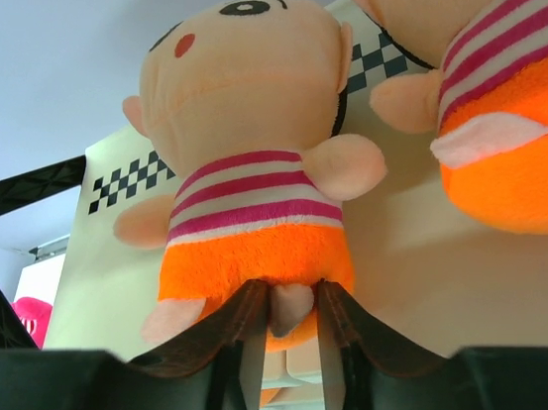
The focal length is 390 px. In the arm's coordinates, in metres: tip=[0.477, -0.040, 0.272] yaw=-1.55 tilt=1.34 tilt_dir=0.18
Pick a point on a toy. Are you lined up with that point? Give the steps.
Toy: at (516, 101)
Where the gripper would land if it went straight down: (285, 282)
Error right in the picture ≈ 0.088 m
Error up in the picture ≈ 0.030 m
Picture right, in the arm's axes = (cos(yaw), sin(yaw)) = (cos(-1.55), sin(-1.55)) = (0.021, -1.000)
Picture up, in the arm's axes = (-sin(yaw), cos(yaw)) = (1.000, 0.021)
Move = error right × picture right + error up × picture up = 0.088 × (0.021, -1.000) + 0.030 × (1.000, 0.021) = (0.032, -0.087) m
New position = tip + move = (0.477, -0.040) + (0.032, -0.087) = (0.509, -0.127) m
Length of the move = √(0.032² + (-0.087)²) = 0.093 m
Lined up (within 0.02 m)? 0.093 ≥ 0.02, so no
